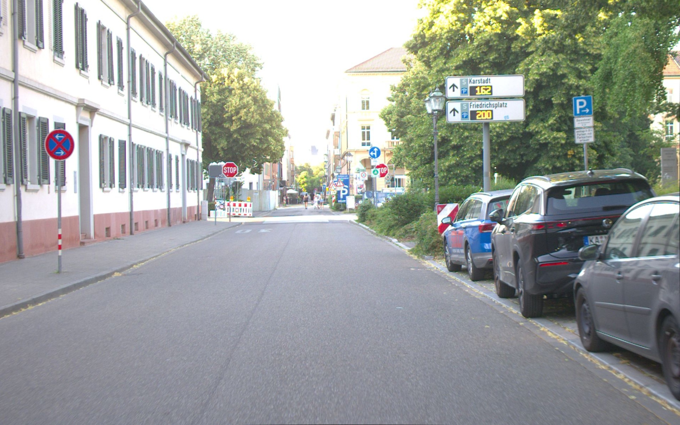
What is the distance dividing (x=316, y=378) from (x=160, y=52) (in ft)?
134

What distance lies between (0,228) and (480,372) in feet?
53.7

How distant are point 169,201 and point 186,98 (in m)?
8.70

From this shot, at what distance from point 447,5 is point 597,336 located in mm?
52039

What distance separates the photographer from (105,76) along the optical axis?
36.5 meters

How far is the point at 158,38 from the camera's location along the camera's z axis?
4893 cm

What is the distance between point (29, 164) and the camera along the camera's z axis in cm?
2674

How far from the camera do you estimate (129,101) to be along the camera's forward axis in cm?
4098

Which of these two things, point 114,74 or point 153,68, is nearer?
point 114,74

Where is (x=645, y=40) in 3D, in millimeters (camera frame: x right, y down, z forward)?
(7392, -3998, 29157)

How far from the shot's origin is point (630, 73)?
30845 millimetres

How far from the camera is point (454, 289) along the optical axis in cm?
1845

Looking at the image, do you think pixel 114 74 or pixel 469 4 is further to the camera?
pixel 469 4

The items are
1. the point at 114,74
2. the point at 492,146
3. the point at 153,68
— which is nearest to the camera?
the point at 114,74

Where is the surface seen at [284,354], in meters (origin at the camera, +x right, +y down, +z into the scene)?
(-0.49, 1.34, 11.13)

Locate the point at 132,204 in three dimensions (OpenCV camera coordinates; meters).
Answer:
(-7.01, -0.14, 41.39)

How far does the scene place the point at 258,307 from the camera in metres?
15.9

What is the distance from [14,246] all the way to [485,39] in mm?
36517

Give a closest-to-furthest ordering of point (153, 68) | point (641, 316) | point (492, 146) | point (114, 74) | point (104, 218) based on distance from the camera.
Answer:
point (641, 316) < point (104, 218) < point (114, 74) < point (153, 68) < point (492, 146)

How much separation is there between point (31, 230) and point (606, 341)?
1830 cm

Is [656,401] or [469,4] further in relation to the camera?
[469,4]

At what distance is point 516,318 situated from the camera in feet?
46.8

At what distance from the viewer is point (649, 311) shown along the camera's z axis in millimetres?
9452
